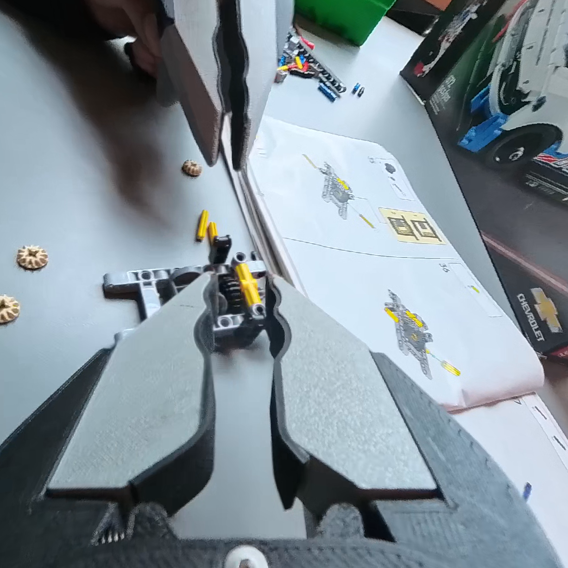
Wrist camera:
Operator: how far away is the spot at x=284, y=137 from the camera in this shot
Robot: 32.7 centimeters.
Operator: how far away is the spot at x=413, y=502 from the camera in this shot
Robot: 6.2 centimeters.
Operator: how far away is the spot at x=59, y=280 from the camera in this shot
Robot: 16.5 centimeters.
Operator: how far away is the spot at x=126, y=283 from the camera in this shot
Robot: 17.2 centimeters.
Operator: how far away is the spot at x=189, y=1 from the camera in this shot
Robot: 18.8 centimeters.
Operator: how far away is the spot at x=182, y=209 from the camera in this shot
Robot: 22.9 centimeters.
